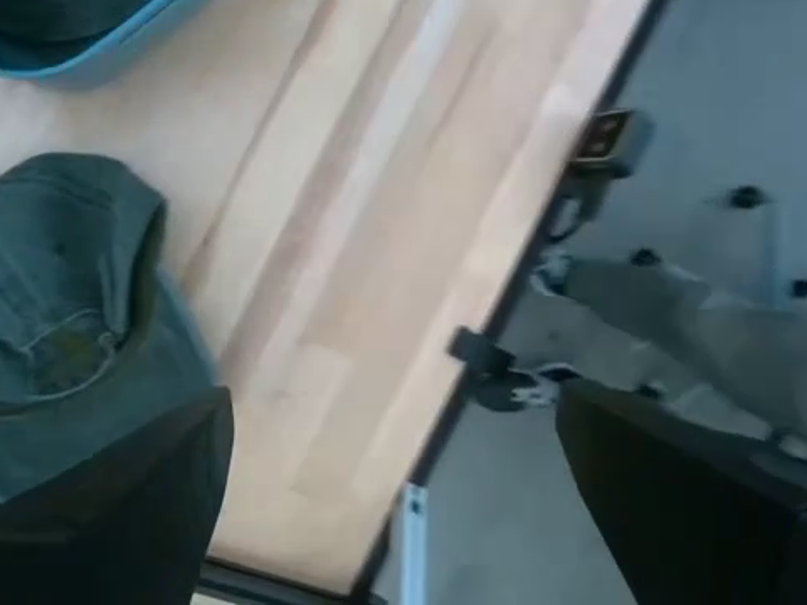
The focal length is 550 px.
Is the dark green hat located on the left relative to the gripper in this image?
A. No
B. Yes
B

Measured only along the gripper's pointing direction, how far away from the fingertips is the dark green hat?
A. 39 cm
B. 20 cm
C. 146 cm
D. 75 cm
B

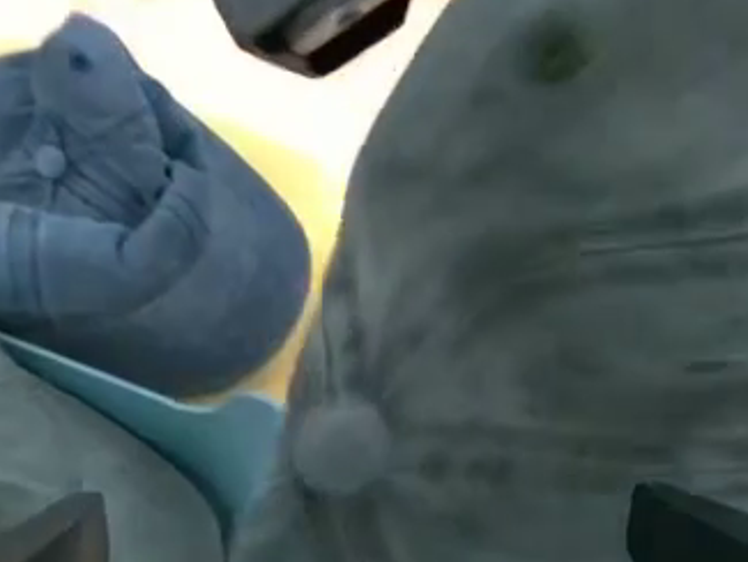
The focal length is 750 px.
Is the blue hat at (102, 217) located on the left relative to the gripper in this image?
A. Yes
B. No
A

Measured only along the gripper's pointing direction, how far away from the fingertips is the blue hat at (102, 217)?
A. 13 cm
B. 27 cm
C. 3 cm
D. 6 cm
B

